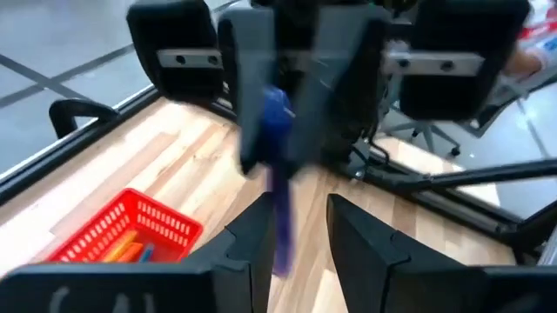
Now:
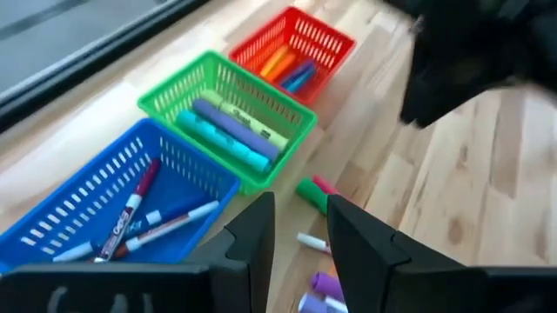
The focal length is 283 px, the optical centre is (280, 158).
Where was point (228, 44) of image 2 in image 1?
[55, 238]
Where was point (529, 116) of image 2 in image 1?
hidden
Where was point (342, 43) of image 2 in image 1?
[189, 227]
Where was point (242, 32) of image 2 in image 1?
[80, 213]
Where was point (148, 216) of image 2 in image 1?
out of view
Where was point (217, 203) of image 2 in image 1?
out of view
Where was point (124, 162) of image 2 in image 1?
out of view
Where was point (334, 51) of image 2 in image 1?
[184, 233]
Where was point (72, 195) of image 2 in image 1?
out of view
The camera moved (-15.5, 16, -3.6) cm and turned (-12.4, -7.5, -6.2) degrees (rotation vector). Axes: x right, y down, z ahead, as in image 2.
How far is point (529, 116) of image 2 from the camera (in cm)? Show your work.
Same point in image 1: hidden, so can't triangulate
Depth by eye ~ 47.6 cm
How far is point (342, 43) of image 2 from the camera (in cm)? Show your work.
Same point in image 1: (189, 227)
Lens distortion: small
With the camera's turn undone = (189, 227) rotated by (12.4, 7.5, 6.2) degrees = (227, 156)
Parallax in x = 227 - 342 = -115 px
Pixels from centre = 227 - 280 = -53 px
Depth = (focal length * move right - pixels from centre * move ahead) / parallax = (283 * (-15.5) - (-53) * (-3.6)) / (-115) = (-4386.5 - 190.8) / (-115) = -4577.3 / (-115) = 39.8 cm
